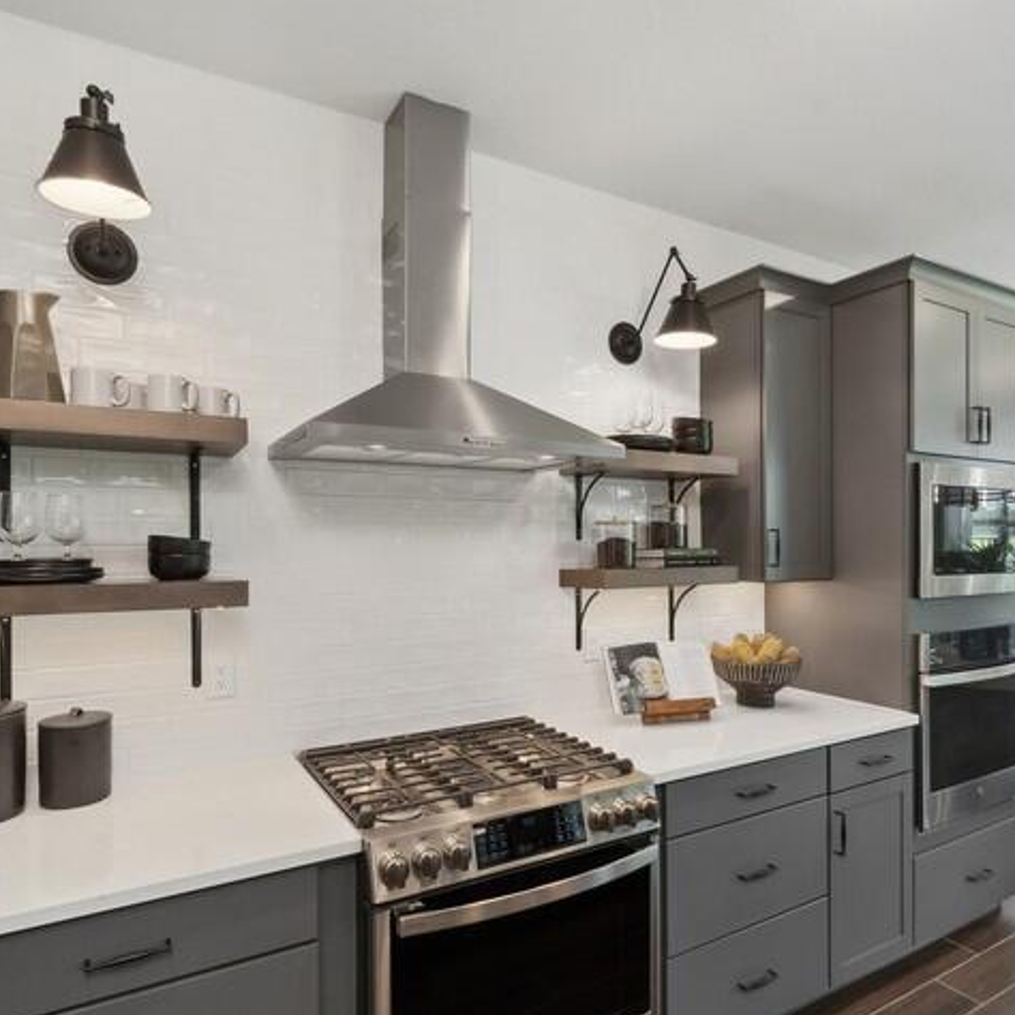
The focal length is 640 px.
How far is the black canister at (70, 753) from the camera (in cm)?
151.9
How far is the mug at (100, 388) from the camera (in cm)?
148.2
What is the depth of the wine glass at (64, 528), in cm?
146.8
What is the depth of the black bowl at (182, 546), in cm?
158.3
